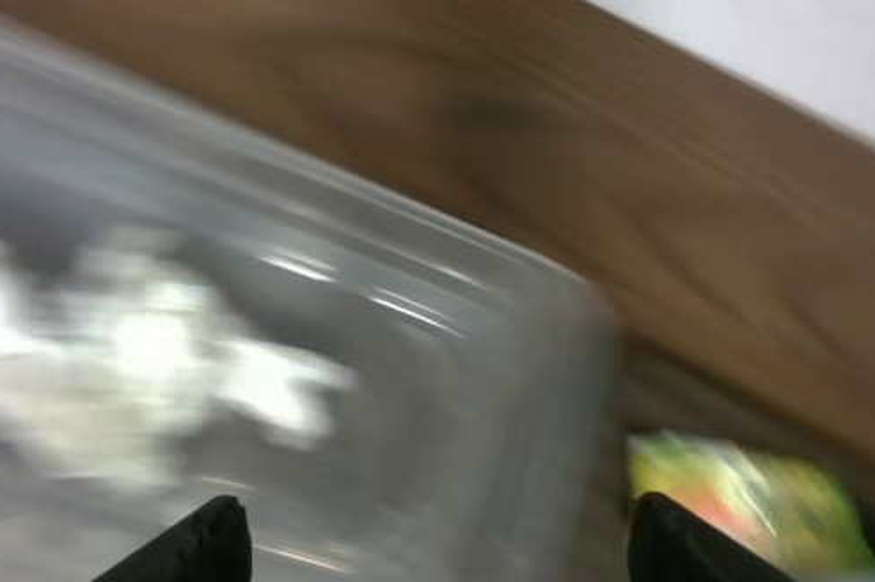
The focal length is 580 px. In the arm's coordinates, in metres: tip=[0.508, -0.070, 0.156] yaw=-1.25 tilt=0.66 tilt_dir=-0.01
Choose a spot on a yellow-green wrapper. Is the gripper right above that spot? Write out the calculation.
Yellow-green wrapper: at (742, 497)
Spot straight below the gripper: (340, 455)
Gap right in the image: about 0.194 m
Gap up in the image: about -0.021 m
Image right, in the arm's axes = (cos(yaw), sin(yaw)) = (cos(-1.25), sin(-1.25)) = (0.315, -0.949)
Image up, in the arm's axes = (-sin(yaw), cos(yaw)) = (0.949, 0.315)
Move = gap right * image right + gap up * image up = 0.194 * (0.315, -0.949) + (-0.021) * (0.949, 0.315) = (0.041, -0.191) m
Goal = tip + move = (0.508, -0.070) + (0.041, -0.191) = (0.549, -0.261) m
Distance to move = sqrt(0.041^2 + (-0.191)^2) = 0.195 m
Lined up (within 0.02 m)? 0.195 >= 0.02, so no
